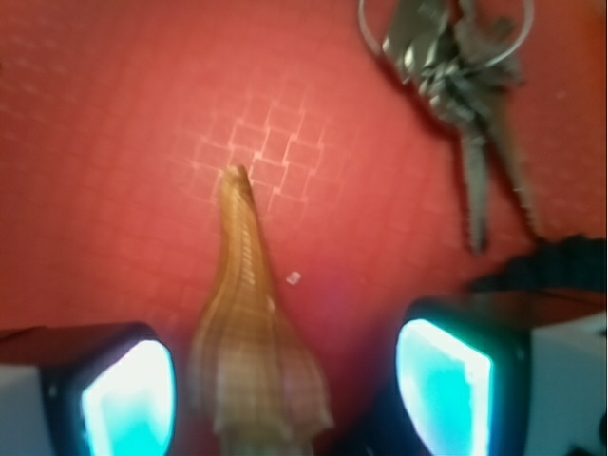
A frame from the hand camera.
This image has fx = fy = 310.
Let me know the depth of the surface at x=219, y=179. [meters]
0.088m
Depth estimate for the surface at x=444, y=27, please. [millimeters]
82mm
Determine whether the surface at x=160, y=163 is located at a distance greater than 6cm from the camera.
yes
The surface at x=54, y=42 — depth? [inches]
3.5in
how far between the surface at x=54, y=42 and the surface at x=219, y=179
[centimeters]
7.0cm
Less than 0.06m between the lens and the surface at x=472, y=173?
no
